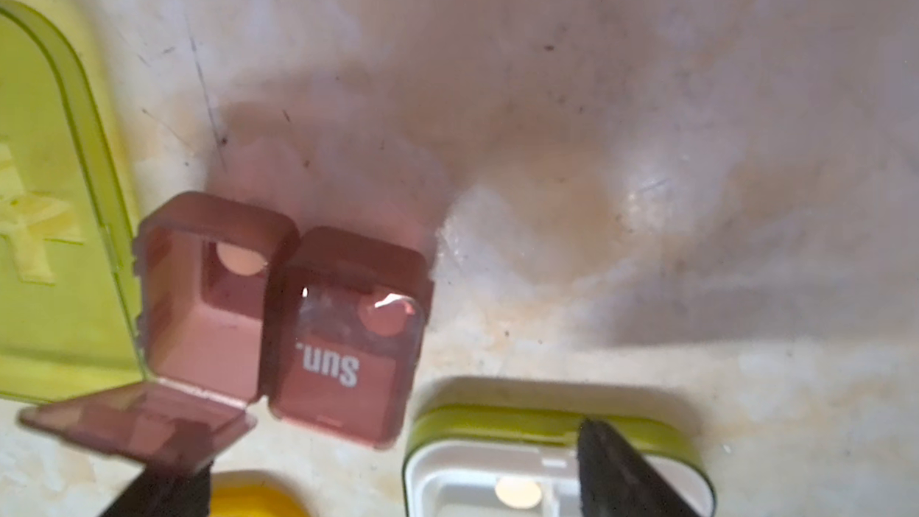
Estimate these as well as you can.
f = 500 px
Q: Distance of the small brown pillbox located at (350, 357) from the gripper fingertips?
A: Estimated at 2 centimeters.
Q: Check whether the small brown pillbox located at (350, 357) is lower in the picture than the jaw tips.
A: No.
